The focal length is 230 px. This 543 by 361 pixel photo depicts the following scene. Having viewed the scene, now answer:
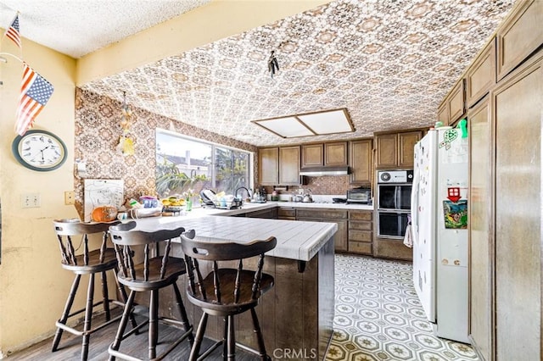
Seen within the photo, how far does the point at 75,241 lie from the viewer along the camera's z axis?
2033 mm

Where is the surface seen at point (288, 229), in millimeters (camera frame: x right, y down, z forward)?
(125, 369, 1731)

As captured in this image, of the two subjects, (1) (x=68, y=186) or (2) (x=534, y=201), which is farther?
(1) (x=68, y=186)

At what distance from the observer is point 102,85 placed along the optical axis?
6.73 ft

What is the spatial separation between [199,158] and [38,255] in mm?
2256

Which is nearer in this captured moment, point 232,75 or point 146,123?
point 232,75

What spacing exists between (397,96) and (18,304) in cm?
370

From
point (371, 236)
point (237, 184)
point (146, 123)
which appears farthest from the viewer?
point (237, 184)

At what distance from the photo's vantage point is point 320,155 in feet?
15.2

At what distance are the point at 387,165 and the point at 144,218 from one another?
357cm

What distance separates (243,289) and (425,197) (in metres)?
1.78

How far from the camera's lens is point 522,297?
1075mm

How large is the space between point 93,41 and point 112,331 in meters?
2.38

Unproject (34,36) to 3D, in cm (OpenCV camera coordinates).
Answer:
(-181, -110, 175)

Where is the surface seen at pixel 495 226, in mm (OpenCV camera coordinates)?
(1276, 264, 1308)

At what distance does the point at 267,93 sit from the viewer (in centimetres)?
222

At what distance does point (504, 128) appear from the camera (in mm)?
1242

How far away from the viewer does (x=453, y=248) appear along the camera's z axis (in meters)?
1.85

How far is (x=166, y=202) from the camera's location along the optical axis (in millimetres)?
2840

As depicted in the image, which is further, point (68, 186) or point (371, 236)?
point (371, 236)

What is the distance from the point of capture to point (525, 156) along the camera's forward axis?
42.0 inches

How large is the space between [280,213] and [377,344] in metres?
2.90

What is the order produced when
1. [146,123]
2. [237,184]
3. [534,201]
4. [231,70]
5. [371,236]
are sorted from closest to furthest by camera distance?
[534,201] < [231,70] < [146,123] < [371,236] < [237,184]
